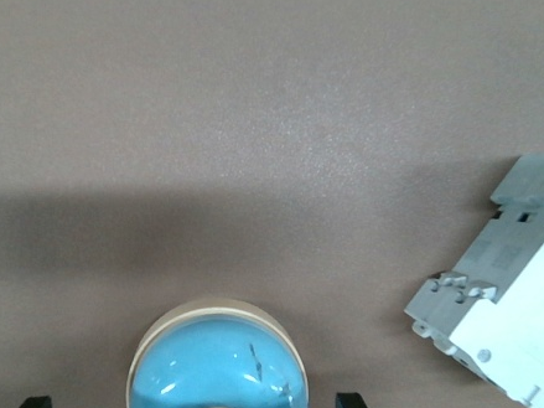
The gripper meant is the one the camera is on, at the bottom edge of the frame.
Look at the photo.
the white plastic circuit breaker at (x=533, y=303) L/R of the fingertips:
right
Up/down to aim the fingers at the white plastic circuit breaker at (x=533, y=303) (camera frame):
up
